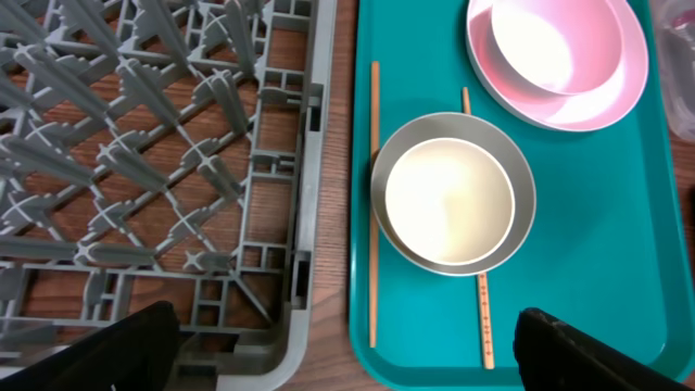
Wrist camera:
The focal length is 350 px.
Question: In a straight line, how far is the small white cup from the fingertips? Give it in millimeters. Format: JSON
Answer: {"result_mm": 138}

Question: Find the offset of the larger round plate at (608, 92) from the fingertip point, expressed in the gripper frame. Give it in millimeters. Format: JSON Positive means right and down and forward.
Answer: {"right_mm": 253, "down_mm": -13, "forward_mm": 280}

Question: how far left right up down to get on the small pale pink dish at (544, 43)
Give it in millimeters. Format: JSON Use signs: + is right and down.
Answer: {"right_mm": 194, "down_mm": -56}

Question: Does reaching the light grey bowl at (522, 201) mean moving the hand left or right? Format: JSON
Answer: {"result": "right"}

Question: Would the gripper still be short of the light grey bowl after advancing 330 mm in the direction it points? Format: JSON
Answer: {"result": false}

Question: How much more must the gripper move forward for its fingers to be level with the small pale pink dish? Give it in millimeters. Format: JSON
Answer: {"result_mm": 308}

